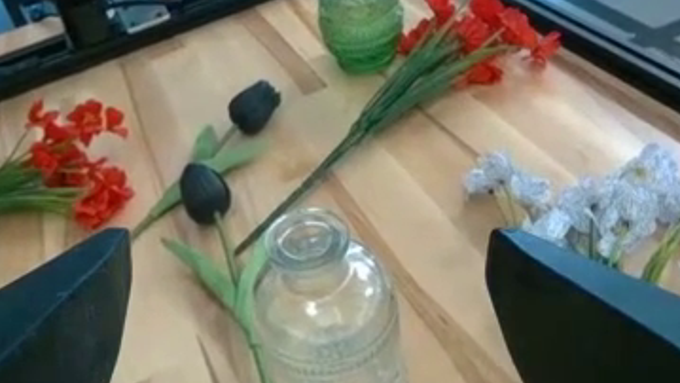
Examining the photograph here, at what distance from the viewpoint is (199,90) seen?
573 mm

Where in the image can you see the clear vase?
(324,330)

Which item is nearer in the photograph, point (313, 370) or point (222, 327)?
point (313, 370)

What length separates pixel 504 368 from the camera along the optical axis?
13.10 inches

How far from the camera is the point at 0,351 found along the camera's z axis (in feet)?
0.20

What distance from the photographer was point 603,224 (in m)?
0.35

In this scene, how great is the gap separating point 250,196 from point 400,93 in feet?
0.47

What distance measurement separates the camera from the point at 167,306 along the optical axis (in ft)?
1.28

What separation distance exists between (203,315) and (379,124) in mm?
201

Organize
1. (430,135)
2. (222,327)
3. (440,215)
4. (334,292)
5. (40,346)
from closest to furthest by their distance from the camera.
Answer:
(40,346) → (334,292) → (222,327) → (440,215) → (430,135)

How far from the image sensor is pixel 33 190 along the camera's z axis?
0.46 meters

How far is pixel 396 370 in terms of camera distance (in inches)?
11.13

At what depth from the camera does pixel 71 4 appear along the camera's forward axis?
607mm

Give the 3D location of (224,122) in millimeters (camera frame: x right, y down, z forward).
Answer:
(-101, -60, 527)

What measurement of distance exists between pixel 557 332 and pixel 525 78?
44.6 centimetres

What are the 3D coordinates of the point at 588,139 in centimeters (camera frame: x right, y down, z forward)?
(17.0, -3.7, 44.8)

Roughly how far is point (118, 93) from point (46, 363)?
566mm

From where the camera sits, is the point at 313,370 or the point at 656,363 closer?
the point at 656,363
